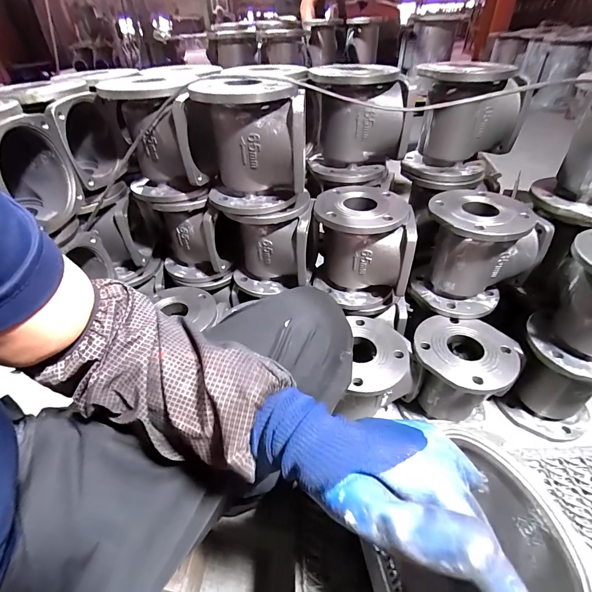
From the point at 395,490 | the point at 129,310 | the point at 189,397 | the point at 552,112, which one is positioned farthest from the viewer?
the point at 552,112

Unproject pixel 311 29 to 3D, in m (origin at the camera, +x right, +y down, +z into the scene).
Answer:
(0.063, -1.084, 1.377)

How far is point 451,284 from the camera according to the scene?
0.663 m

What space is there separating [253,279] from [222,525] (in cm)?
47.4

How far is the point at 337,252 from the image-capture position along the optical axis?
678 millimetres

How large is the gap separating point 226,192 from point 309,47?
1.192 m

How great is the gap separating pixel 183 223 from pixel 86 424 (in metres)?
0.489

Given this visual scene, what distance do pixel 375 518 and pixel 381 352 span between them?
463mm

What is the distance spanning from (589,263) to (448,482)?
1.483 ft

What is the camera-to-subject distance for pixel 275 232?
656mm

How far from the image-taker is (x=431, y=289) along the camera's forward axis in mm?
717

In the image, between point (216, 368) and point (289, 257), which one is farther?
point (289, 257)

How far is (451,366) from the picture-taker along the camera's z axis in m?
0.597

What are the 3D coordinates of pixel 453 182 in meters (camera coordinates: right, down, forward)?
(0.323, -0.233, 0.692)

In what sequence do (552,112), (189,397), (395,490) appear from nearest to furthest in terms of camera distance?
(395,490) < (189,397) < (552,112)

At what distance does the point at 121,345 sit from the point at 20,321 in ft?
0.222

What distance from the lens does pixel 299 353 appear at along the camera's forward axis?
332 millimetres

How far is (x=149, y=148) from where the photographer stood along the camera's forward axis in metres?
0.620

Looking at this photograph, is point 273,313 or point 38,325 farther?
point 273,313

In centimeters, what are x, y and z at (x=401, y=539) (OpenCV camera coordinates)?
(5.2, 12.0, 16.7)

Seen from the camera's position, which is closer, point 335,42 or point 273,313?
point 273,313

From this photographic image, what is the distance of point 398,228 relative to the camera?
61.5cm

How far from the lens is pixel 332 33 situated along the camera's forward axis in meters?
1.443
